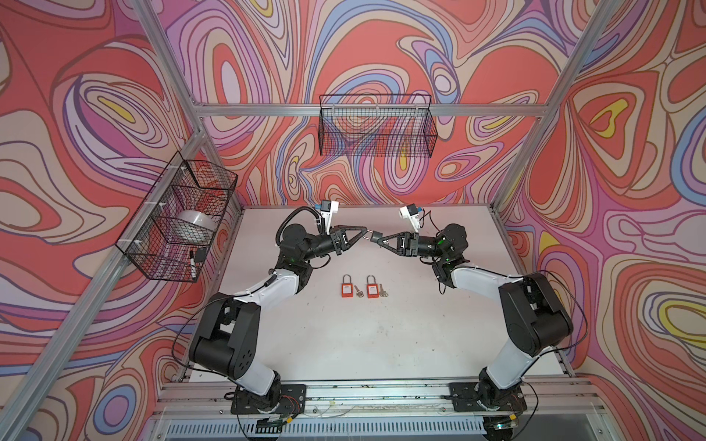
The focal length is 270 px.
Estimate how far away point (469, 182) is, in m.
1.206
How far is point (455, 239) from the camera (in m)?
0.673
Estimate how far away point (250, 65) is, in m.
0.841
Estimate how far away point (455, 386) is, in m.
0.764
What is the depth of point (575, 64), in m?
0.814
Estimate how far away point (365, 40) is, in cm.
80.3
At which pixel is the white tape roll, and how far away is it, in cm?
(192, 218), 75.3 cm
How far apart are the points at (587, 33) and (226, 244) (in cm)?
141.1
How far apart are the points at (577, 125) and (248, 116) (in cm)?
107.6
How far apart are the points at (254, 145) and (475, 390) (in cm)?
110.7
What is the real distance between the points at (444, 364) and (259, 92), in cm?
105.3
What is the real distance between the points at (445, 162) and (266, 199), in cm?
81.3
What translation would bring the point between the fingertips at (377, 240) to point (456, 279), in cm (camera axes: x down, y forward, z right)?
9.4, -7.9, 19.3
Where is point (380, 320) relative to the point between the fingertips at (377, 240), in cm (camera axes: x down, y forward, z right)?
27.2, 14.7, 2.3
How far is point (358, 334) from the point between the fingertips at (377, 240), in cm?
33.0
